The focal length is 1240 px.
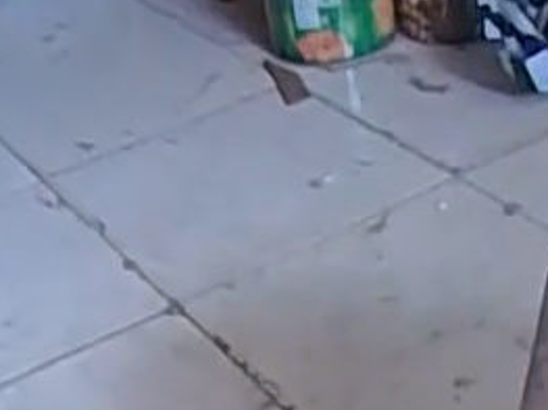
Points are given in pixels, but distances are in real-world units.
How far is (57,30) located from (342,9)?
1.256 ft

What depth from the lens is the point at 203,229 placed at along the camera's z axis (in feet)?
3.666

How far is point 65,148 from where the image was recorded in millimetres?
1290

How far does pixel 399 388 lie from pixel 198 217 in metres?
0.307

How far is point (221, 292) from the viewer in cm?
101.5

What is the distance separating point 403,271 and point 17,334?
325mm

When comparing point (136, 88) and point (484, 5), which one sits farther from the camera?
point (136, 88)

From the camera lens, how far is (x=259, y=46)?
146.6 centimetres

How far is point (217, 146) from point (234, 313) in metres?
0.282

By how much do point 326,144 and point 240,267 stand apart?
199 millimetres

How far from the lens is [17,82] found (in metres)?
1.435

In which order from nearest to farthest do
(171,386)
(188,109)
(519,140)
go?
1. (171,386)
2. (519,140)
3. (188,109)

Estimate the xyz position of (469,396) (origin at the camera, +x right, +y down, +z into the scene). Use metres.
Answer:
(0.139, 0.136, 0.873)

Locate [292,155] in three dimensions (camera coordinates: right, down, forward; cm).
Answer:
(1.8, -4.9, 119.8)

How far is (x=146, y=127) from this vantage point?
1.310 m

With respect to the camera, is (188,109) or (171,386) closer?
(171,386)

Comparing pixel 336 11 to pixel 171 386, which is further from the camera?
pixel 336 11

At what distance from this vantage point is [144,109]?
1.351 m

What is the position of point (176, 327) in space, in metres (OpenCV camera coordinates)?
(-0.077, 0.098, 0.991)

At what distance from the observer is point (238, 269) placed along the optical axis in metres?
1.066

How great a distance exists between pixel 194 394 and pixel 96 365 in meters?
0.097

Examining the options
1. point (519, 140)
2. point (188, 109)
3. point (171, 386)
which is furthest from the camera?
point (188, 109)

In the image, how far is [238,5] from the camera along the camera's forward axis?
1.565m
